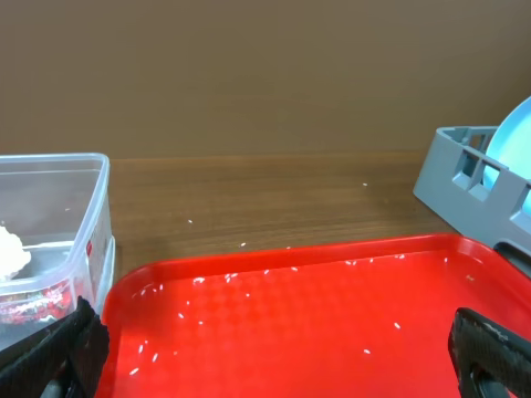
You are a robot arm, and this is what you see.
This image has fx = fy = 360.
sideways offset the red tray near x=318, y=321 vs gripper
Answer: 35 millimeters to the right
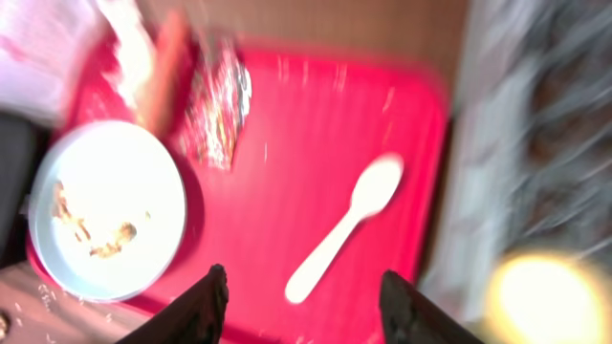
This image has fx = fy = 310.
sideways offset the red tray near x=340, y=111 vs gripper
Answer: 37 millimeters to the right
